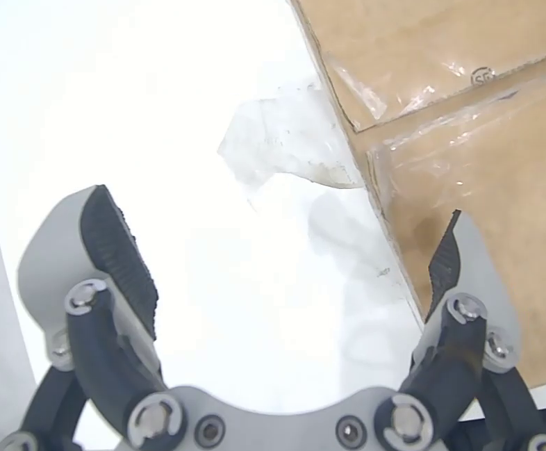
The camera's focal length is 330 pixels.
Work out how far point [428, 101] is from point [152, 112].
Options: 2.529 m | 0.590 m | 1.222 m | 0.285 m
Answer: 0.285 m
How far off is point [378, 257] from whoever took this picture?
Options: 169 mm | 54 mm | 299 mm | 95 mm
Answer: 299 mm
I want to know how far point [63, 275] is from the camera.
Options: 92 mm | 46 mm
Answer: 92 mm
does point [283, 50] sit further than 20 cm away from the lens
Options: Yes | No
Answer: Yes
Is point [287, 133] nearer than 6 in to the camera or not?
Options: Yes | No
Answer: No
